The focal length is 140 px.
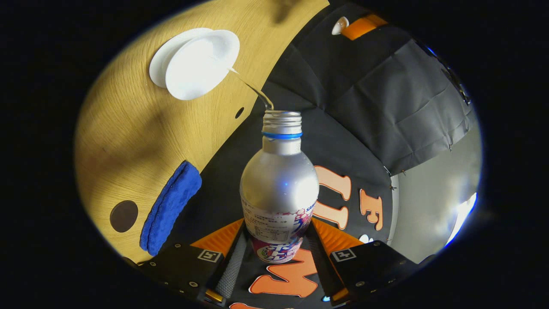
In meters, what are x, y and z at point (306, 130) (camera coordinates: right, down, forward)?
(0.165, -0.166, 0.702)

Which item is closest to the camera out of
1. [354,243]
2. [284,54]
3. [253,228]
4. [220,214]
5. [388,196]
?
[354,243]

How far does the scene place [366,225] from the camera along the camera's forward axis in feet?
1.84

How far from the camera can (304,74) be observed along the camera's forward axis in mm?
615

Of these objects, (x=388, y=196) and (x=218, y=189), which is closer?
(x=218, y=189)

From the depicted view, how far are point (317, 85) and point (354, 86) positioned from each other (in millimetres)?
222

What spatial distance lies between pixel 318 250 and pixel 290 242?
0.03m

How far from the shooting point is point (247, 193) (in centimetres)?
9.1

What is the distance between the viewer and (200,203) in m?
0.40

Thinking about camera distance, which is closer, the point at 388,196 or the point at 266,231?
the point at 266,231

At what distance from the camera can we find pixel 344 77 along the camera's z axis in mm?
581

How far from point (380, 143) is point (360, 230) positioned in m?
0.73

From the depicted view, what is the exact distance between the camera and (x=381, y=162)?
0.96 metres

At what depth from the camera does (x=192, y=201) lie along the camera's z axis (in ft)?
1.29

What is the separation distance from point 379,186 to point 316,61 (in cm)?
103.7

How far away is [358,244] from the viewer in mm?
70

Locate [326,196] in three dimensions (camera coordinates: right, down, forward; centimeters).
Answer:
(21.8, 19.0, 54.7)
